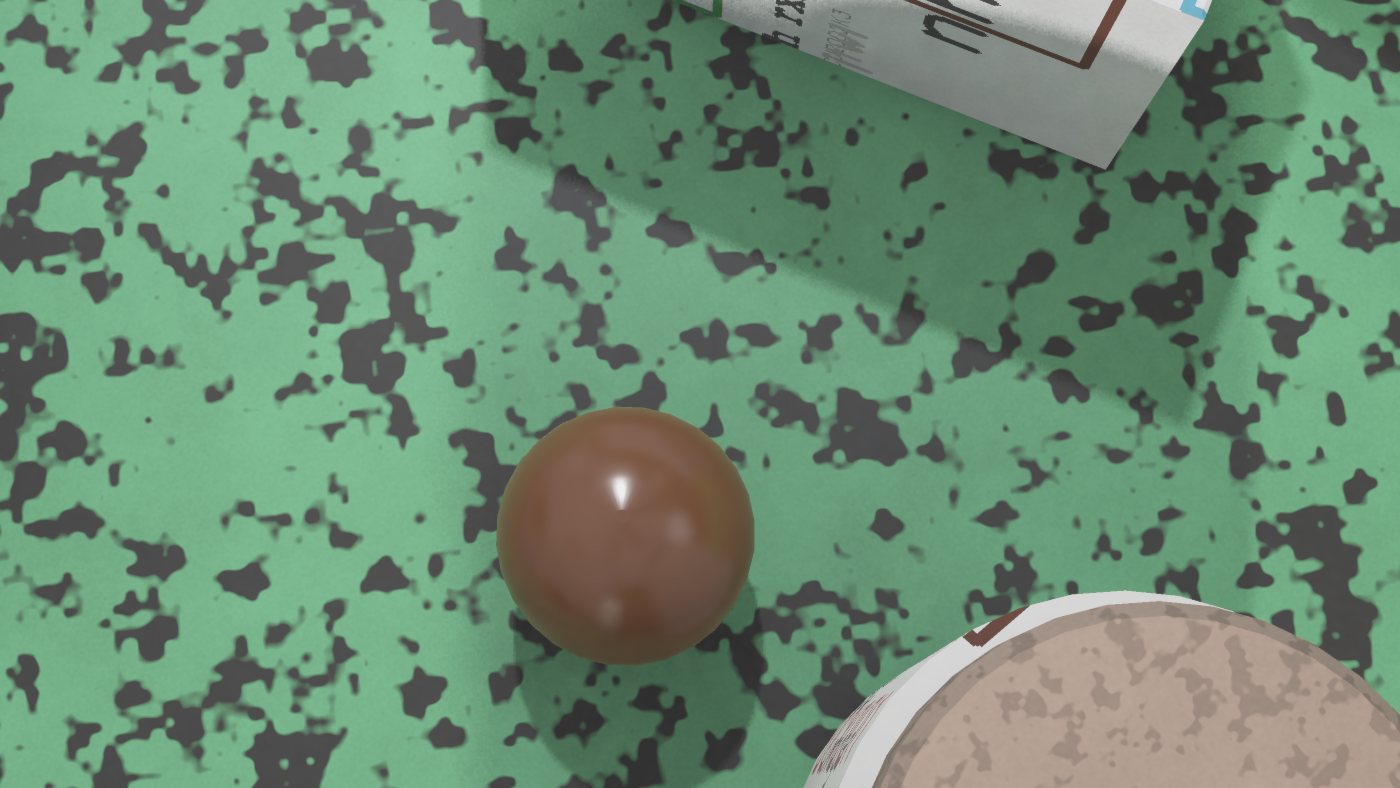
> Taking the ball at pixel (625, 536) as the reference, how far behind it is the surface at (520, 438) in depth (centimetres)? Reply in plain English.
Estimated 4.6cm.
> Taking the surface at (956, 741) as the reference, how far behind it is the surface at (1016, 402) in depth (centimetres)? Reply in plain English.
Estimated 11.8cm.
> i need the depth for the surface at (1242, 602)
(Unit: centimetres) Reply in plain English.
About 33.9cm from the camera.
